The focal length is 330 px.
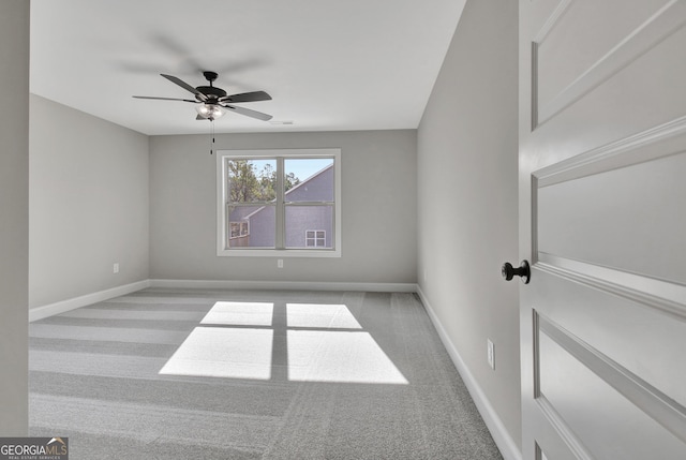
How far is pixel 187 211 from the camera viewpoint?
5.33 meters

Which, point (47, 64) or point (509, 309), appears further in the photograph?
point (47, 64)

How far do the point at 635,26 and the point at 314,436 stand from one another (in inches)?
74.3

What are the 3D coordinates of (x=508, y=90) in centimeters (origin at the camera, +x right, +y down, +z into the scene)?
(72, -61, 144)

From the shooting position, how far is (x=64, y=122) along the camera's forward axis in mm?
3930

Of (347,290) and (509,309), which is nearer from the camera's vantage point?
(509,309)

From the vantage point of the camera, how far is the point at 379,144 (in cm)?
506

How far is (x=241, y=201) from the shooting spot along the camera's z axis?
5.43m

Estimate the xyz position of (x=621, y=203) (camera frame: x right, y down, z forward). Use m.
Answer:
(0.47, -0.05, 0.55)

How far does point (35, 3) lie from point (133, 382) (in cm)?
253

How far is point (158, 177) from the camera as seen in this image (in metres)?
5.35

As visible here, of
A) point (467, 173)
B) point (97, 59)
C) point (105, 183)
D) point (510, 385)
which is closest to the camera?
point (510, 385)

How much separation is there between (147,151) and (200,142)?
2.93 ft

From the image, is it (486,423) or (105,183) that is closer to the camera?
(486,423)

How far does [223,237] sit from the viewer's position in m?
5.34

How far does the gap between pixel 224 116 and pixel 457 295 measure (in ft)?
11.9

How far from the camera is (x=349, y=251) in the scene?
5.15 metres

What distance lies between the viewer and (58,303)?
3.90m

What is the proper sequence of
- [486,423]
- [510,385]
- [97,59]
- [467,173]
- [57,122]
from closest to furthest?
1. [510,385]
2. [486,423]
3. [467,173]
4. [97,59]
5. [57,122]

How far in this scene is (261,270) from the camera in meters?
5.28

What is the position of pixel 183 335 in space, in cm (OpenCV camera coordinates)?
(-153, 101, 316)

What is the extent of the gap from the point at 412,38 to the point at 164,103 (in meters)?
2.94

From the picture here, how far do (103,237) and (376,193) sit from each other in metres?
3.90
